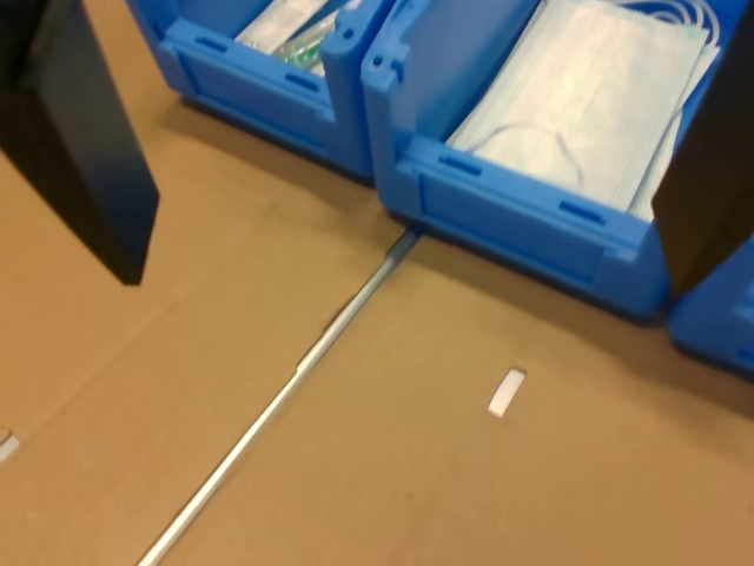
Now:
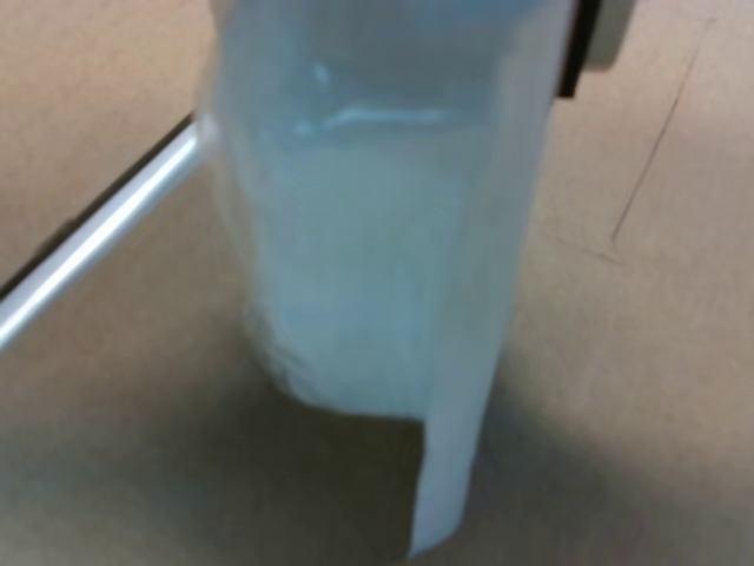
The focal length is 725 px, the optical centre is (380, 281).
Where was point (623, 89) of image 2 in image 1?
out of view
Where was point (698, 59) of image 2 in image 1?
out of view
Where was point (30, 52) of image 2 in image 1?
out of view
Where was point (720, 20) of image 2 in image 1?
out of view
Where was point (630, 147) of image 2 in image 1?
out of view
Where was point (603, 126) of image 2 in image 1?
out of view
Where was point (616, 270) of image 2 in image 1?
out of view
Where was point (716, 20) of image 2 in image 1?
out of view
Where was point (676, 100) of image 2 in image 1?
out of view
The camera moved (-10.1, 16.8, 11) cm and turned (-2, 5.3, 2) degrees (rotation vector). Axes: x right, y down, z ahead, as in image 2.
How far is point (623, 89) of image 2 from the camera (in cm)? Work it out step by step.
Match in image 1: out of view, so can't triangulate
Depth by eye ≈ 15.1 cm
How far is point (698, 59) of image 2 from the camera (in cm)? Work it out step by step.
Match in image 1: out of view, so can't triangulate
Depth by eye ≈ 15.9 cm
